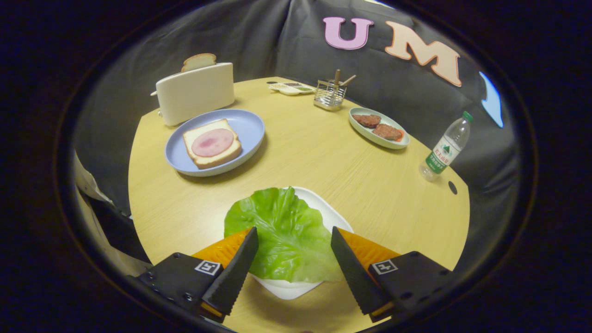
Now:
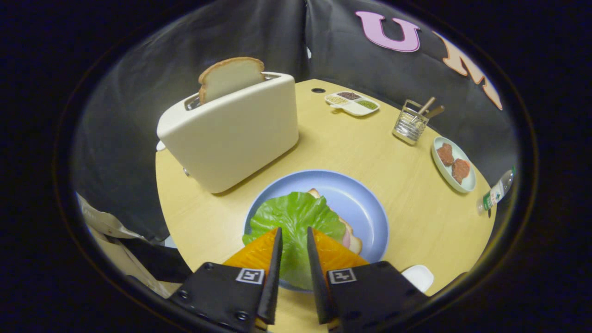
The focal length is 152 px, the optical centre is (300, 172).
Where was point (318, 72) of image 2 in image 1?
[281, 72]
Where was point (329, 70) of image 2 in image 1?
[290, 70]
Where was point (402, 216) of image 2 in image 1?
[294, 146]
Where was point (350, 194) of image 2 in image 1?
[248, 126]
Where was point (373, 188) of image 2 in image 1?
[274, 129]
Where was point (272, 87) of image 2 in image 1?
[215, 68]
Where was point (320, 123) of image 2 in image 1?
[257, 99]
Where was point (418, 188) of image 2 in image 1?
[321, 133]
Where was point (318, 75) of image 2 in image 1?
[281, 74]
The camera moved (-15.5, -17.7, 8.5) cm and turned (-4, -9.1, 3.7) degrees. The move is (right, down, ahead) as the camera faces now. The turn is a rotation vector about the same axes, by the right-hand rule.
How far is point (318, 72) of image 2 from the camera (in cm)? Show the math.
Same point in image 1: (281, 72)
Lens distortion: too large to triangulate
Depth by eye: about 70.0 cm
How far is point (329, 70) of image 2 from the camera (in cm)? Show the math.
Same point in image 1: (290, 70)
Lens distortion: too large to triangulate
Depth by eye: about 65.3 cm
